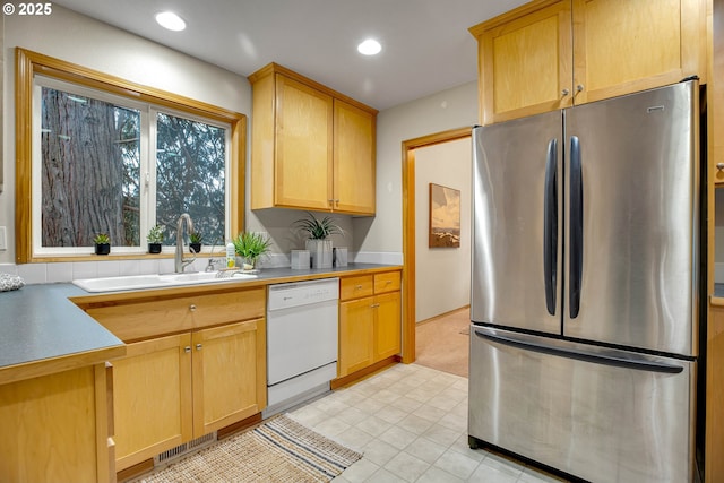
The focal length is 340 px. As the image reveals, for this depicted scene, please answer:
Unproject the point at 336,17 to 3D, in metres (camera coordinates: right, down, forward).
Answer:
(-0.15, -1.31, 1.99)

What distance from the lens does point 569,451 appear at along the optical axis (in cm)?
158

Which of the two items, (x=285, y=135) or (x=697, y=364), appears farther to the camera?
(x=285, y=135)

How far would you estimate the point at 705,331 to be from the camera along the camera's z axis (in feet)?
4.71

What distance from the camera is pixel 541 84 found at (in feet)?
5.89

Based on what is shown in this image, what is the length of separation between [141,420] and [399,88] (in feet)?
9.47

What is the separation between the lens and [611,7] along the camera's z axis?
161 centimetres

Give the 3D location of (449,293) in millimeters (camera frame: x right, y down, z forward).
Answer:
(1314, 780, 5105)

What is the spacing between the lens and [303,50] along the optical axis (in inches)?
91.6

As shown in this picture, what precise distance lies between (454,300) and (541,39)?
397cm

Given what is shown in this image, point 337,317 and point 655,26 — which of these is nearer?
point 655,26

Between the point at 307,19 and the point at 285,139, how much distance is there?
2.78ft

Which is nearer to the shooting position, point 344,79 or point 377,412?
point 377,412

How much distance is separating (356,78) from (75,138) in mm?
1949

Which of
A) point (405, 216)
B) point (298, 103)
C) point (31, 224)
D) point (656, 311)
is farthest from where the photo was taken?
point (405, 216)

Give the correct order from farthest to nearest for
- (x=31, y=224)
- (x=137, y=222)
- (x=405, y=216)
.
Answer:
(x=405, y=216) → (x=137, y=222) → (x=31, y=224)

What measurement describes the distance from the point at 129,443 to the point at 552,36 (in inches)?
114

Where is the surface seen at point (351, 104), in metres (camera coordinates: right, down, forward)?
(-0.10, -1.27, 3.16)

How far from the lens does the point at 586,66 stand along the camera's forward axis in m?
1.67

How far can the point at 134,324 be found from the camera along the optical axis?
5.29 feet

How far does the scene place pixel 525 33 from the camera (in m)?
1.86

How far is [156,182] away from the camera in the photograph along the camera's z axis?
2361 millimetres

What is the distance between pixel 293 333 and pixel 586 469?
1.71m
